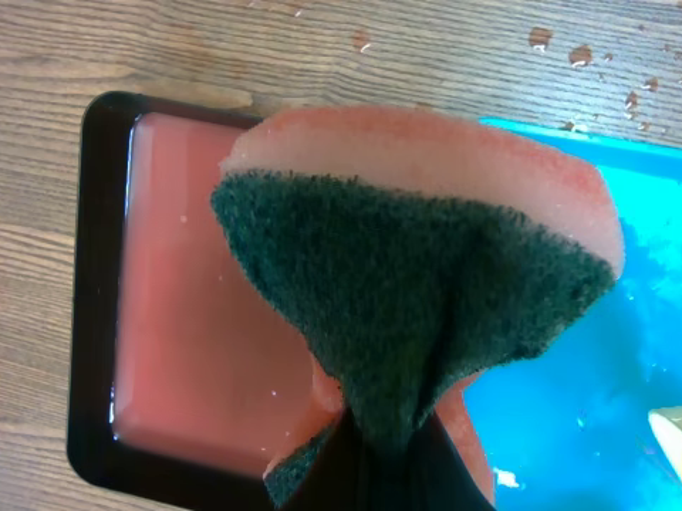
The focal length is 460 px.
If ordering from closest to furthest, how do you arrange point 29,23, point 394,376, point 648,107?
point 394,376, point 648,107, point 29,23

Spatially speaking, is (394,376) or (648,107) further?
(648,107)

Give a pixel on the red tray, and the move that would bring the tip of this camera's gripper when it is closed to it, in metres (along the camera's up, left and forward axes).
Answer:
(186, 284), offset (0.013, 0.117, 0.246)

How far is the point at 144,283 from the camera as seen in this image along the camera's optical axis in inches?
13.68

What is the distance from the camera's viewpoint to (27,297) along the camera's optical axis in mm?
375

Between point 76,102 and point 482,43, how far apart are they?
278 mm

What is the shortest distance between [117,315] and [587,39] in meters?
0.367

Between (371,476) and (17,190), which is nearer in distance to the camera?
(371,476)

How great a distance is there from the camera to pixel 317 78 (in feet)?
0.981

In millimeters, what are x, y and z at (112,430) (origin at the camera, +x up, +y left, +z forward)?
(-135, 174, 371)

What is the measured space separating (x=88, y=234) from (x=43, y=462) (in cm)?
21.7

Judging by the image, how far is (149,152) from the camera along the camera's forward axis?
327mm

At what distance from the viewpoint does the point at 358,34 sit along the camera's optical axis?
0.289m

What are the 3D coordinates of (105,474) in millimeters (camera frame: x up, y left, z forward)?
(-160, 170, 352)

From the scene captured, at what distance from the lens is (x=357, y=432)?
2.96 inches

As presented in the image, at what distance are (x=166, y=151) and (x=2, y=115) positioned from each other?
0.130 meters

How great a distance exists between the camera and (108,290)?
1.118 ft

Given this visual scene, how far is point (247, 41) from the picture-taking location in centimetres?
30.5

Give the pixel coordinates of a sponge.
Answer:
(414, 270)
